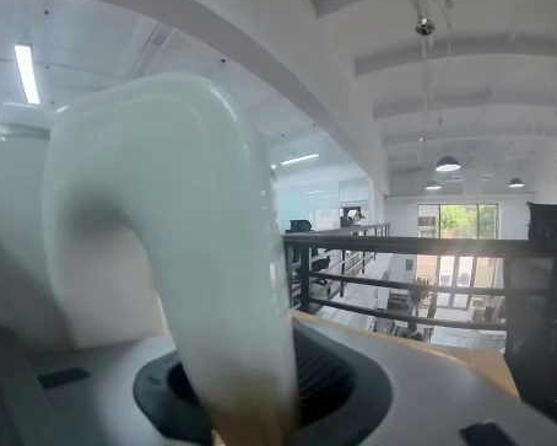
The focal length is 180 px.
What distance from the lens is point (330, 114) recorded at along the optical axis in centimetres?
174.3

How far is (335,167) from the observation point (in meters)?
5.569

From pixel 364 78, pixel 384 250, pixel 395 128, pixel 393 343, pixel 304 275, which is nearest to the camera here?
pixel 393 343

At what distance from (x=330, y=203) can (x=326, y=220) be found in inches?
21.75

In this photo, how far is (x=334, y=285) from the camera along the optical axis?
2.503m

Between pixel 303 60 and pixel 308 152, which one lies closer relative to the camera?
pixel 303 60

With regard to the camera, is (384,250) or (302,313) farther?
(384,250)

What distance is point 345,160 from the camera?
17.787 feet

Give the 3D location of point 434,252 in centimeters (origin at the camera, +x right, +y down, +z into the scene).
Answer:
(74.7, 13.5, 73.2)

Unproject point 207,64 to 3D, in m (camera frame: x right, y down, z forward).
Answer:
(-1.152, -2.673, 2.437)

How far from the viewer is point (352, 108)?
248.0cm

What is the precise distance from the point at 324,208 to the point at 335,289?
365.0cm

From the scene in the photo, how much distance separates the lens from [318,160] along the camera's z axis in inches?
226.41

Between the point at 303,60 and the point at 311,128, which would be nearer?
the point at 303,60

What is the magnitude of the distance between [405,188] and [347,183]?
222.7 cm

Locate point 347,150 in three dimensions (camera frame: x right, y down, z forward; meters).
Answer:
(1.090, -1.136, 2.721)

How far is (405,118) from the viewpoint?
145.34 inches

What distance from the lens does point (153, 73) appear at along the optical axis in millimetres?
2253

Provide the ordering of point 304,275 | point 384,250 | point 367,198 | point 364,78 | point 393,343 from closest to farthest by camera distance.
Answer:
1. point 393,343
2. point 384,250
3. point 304,275
4. point 364,78
5. point 367,198

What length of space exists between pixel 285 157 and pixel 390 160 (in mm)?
3608

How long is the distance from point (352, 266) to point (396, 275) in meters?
5.908

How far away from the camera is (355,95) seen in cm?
270.2

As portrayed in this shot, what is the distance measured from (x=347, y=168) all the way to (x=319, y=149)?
110.3 cm
